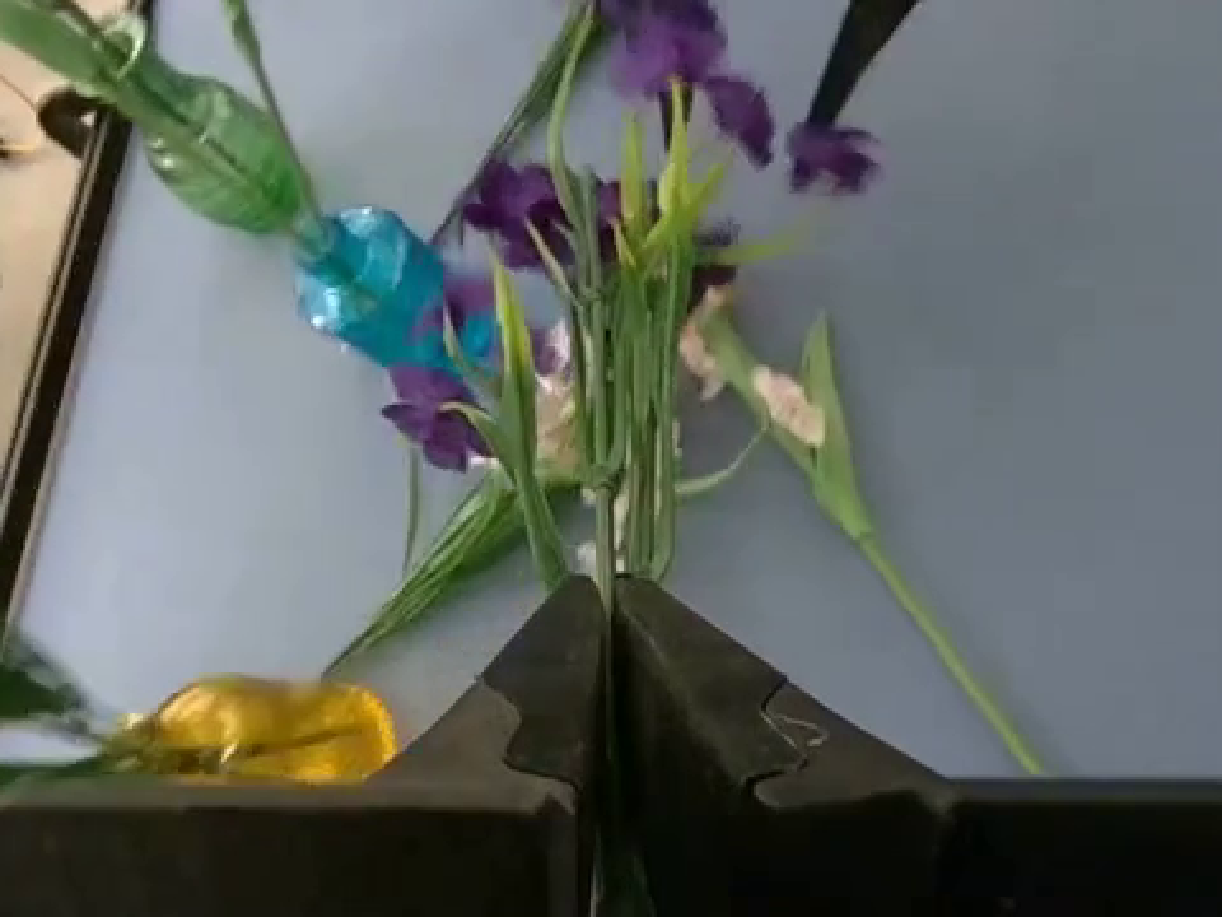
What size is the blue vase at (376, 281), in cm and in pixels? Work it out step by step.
Real span: about 7.0 cm
Opposite edges: (376, 210), (376, 362)
Apparent span = 362 - 210 = 152 px
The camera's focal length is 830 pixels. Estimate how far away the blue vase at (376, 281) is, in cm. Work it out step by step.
Depth = focal length * real span / apparent span = 830 * 7.0 / 152 = 38.2 cm
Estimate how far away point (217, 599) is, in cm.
46.3
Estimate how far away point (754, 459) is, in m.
0.356
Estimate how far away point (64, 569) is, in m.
0.523
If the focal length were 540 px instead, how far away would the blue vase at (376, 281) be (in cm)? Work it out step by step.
Depth = focal length * real span / apparent span = 540 * 7.0 / 152 = 24.9 cm
